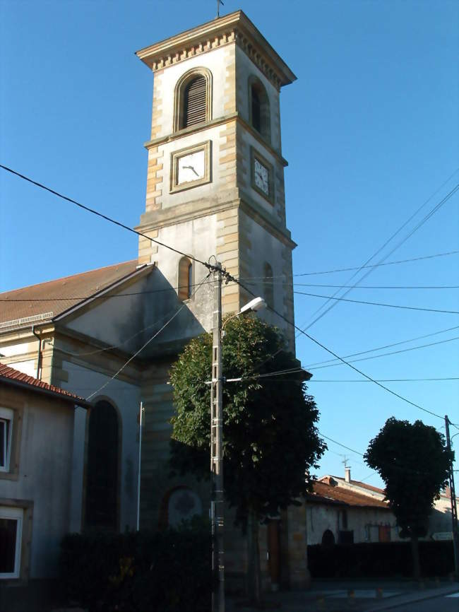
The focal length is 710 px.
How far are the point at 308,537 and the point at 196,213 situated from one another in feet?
63.7

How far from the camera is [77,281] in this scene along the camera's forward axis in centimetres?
3072

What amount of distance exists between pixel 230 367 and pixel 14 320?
8.07 m

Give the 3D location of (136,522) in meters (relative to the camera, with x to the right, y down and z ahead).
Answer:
(-3.13, 7.30, 23.89)

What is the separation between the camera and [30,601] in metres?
16.3

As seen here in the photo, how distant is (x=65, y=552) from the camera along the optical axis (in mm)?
17188

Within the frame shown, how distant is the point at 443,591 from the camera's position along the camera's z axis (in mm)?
25781

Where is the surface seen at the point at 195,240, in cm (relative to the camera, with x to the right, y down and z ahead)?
(-132, -252, 2731)

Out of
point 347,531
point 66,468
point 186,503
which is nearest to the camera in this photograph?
point 66,468

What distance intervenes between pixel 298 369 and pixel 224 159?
10980mm

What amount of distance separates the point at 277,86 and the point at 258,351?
18350mm

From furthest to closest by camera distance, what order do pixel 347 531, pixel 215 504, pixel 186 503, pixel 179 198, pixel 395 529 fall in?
pixel 395 529, pixel 347 531, pixel 179 198, pixel 186 503, pixel 215 504

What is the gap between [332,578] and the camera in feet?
112

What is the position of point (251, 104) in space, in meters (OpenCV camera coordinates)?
(0.98, -8.82, 31.11)

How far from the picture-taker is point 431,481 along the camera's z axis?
29.6 metres

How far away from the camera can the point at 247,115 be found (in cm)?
3005

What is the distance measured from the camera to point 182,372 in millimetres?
20609

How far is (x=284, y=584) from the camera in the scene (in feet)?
81.3

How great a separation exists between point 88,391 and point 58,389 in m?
4.60

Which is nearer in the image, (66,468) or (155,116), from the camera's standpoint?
(66,468)

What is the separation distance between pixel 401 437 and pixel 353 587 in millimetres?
6490

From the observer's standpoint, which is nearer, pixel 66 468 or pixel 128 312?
pixel 66 468
